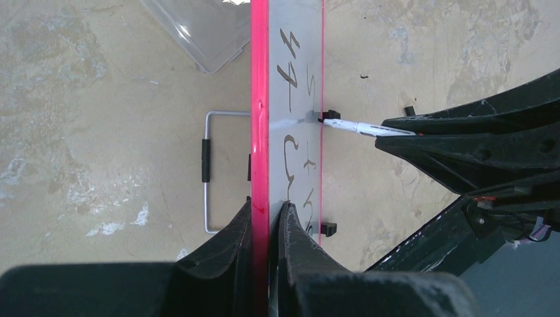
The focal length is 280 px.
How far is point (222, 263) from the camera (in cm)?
7.4
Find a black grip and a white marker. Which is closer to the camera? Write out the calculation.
Black grip: pixel (205, 140), depth ~ 34.6 cm
White marker: pixel (372, 130), depth ~ 22.8 cm
Comparison: 22.8 < 34.6
Answer: white marker
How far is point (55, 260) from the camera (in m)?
0.315
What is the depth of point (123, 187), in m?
0.328
